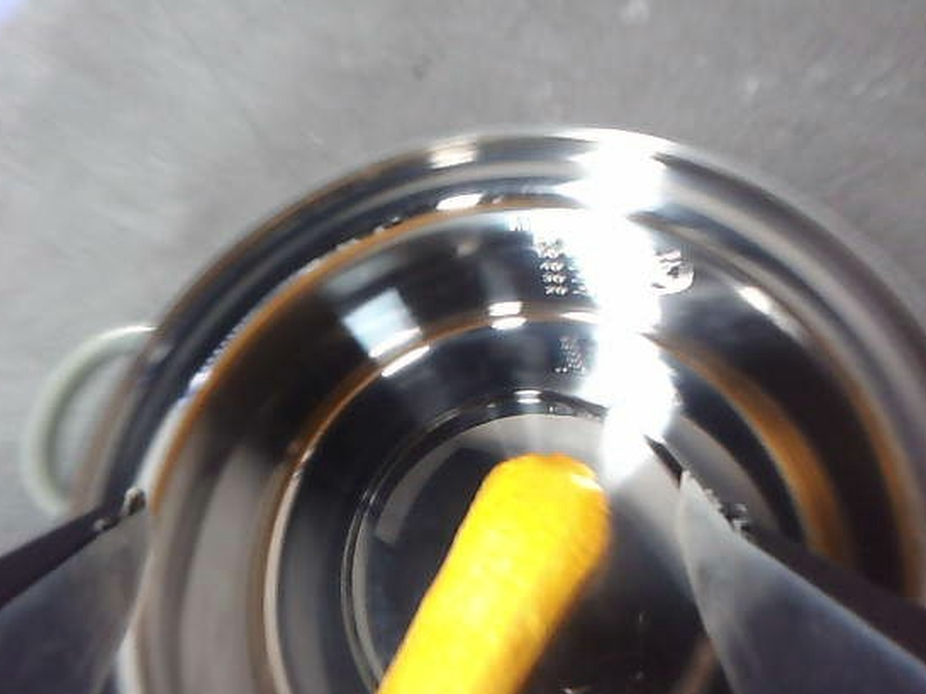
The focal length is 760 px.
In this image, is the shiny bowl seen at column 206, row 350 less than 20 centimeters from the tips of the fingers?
Yes
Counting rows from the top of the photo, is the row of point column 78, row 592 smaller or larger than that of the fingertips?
Larger
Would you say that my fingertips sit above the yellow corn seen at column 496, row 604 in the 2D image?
Yes
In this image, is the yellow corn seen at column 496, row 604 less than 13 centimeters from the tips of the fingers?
Yes
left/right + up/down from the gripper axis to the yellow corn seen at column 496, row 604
Right 2.2 centimeters, then down 7.4 centimeters
